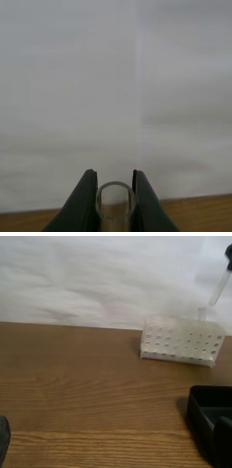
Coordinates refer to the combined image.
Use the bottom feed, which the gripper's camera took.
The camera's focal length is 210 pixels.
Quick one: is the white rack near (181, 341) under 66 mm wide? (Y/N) N
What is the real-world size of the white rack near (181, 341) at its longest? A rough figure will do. 19 cm
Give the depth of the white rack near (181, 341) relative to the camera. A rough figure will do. 48 cm
